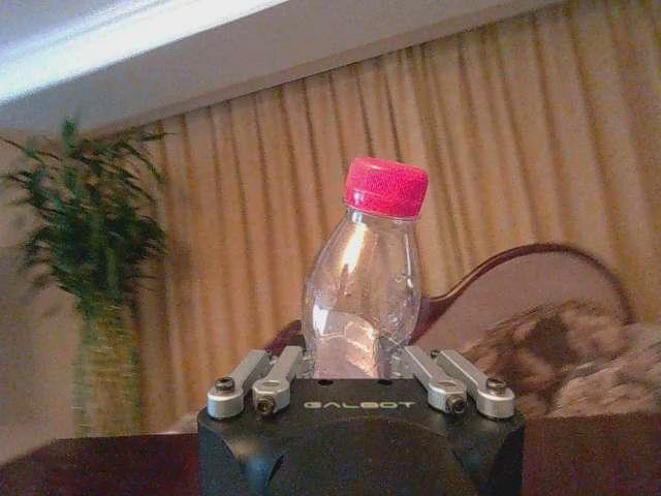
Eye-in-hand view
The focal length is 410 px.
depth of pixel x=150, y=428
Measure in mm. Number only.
2673
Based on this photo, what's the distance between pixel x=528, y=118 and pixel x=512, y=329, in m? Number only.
1.344
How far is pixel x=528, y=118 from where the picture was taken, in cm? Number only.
219.6
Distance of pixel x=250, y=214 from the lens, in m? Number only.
2.609
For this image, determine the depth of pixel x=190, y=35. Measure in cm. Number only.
186.3
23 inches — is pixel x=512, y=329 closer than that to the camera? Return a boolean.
false
